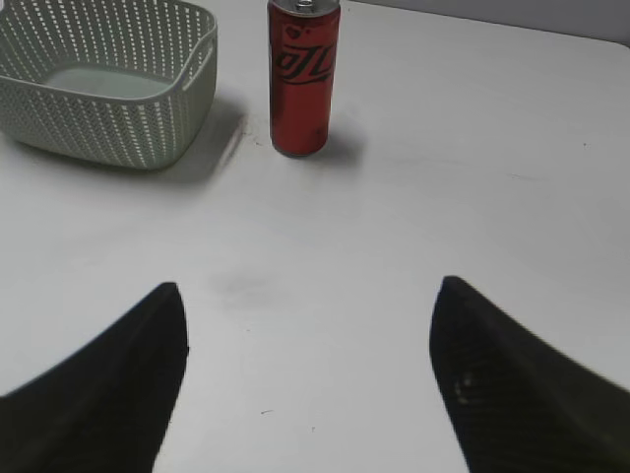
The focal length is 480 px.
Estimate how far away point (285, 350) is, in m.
0.328
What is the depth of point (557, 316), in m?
0.356
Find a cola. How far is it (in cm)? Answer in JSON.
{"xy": [304, 77], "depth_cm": 37.9}
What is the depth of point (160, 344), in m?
0.101
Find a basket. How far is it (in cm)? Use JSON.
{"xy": [109, 83], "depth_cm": 49.3}
